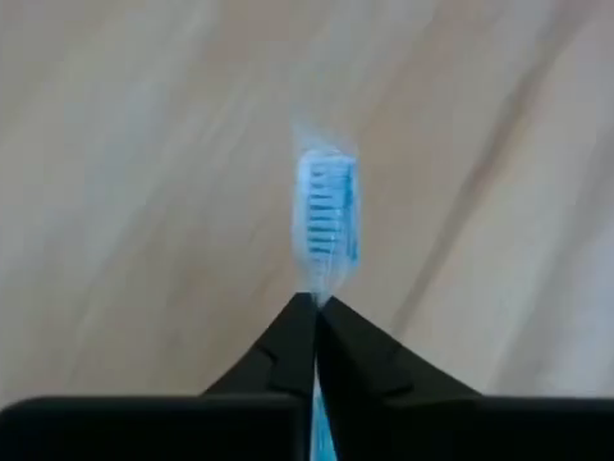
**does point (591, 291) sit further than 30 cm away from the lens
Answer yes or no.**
no

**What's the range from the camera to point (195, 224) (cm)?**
about 12.8 cm

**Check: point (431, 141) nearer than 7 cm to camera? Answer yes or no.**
no

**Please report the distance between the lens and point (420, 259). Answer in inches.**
about 6.1 in

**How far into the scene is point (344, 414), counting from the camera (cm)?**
about 7.6 cm

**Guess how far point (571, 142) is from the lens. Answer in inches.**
about 7.3 in

